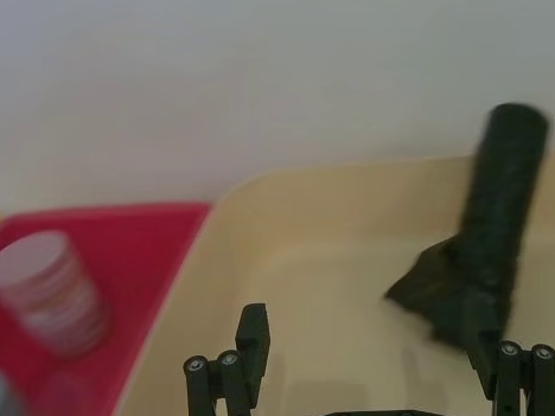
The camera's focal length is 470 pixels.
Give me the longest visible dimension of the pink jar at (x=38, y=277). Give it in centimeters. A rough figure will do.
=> 9 cm
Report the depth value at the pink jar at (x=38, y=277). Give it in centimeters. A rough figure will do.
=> 29 cm
